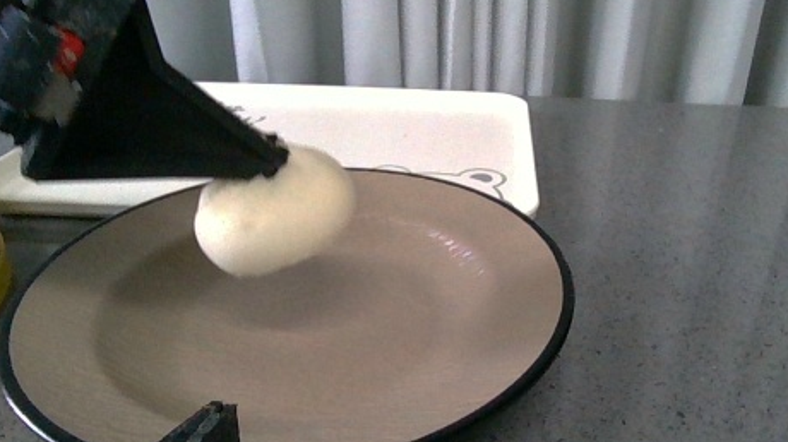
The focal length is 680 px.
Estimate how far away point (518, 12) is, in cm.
64.7
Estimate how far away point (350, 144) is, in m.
0.558
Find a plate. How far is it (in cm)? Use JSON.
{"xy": [410, 350], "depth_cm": 28.9}
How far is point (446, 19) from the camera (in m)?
0.654
